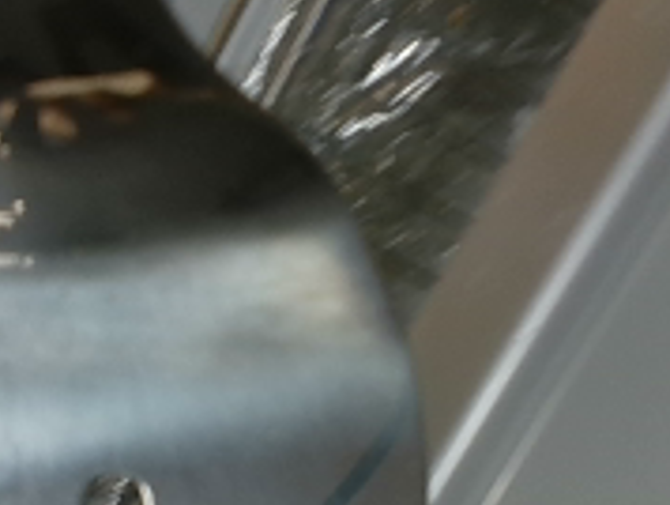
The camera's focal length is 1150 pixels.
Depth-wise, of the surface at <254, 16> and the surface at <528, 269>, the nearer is the surface at <528, 269>.
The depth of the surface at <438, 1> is 342mm.
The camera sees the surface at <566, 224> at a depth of 184mm.
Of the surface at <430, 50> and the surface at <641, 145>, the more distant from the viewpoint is the surface at <430, 50>.
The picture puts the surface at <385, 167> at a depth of 352mm.
